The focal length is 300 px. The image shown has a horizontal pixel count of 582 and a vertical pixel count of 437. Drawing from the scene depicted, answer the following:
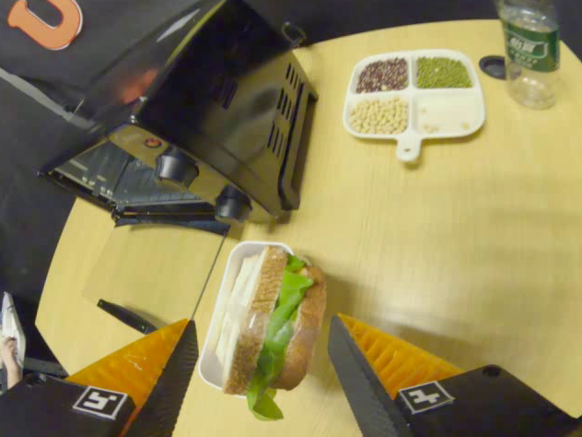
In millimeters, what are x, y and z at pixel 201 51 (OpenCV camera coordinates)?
(-71, -159, 201)

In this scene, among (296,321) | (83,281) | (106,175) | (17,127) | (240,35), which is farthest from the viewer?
(17,127)

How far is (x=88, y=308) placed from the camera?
460 mm

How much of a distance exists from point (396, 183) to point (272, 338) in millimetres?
205

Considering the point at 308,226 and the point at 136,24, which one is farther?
the point at 136,24

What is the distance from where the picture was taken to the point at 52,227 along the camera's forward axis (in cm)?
96.0

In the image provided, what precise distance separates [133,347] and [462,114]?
0.348 metres

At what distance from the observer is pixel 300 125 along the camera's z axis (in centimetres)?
32.9

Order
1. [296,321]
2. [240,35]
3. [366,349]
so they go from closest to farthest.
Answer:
[366,349]
[296,321]
[240,35]

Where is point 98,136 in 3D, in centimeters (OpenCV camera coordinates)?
(-15.1, -7.3, 18.9)

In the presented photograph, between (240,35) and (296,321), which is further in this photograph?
(240,35)

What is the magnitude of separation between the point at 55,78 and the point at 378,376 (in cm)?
108.4

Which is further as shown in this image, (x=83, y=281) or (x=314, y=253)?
(x=83, y=281)

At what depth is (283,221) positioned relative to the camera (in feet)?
1.041

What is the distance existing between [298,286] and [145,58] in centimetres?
27.9

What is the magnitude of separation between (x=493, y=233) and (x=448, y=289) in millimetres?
67

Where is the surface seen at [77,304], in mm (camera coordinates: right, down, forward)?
(-455, 222, 493)

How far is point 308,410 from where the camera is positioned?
0.681 feet

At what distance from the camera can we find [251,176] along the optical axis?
253 millimetres

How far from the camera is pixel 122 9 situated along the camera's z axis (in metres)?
0.404

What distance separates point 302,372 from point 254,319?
0.042 meters

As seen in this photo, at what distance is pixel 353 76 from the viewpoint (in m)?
0.353

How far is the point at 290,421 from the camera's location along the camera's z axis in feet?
0.680
